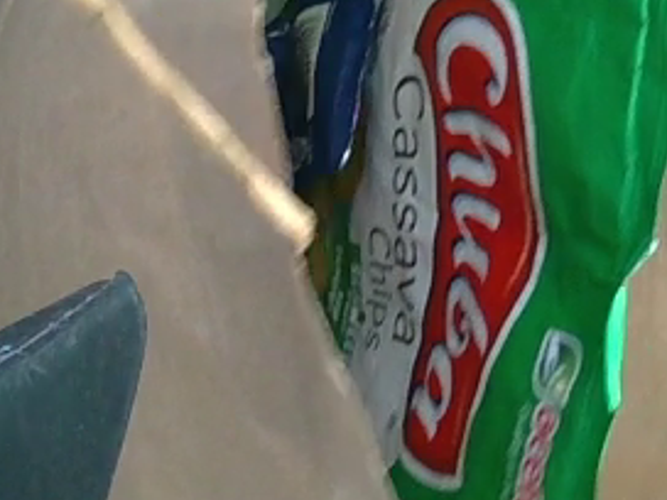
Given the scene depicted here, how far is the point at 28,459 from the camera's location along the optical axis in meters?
0.12

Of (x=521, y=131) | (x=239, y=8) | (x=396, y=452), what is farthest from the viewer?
(x=396, y=452)

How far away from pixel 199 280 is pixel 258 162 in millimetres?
41

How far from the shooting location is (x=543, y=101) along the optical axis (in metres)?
0.23

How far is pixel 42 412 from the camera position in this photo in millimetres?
119

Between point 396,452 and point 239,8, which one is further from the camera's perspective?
point 396,452

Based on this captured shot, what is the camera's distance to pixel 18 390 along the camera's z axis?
112 millimetres

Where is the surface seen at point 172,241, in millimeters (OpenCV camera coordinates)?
(-38, -2, 235)

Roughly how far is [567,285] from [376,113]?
0.285 feet

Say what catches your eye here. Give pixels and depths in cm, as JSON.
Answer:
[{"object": "green chip packet", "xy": [503, 153], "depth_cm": 24.1}]

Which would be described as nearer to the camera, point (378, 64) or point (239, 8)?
point (239, 8)

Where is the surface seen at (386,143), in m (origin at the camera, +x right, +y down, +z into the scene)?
(0.016, -0.031, 0.280)

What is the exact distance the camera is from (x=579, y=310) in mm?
223

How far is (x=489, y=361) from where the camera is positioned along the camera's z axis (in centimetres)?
24.5

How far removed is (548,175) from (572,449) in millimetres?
65

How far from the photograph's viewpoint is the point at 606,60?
21.7cm

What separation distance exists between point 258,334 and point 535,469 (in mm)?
74

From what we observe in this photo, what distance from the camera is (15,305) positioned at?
1.062 feet
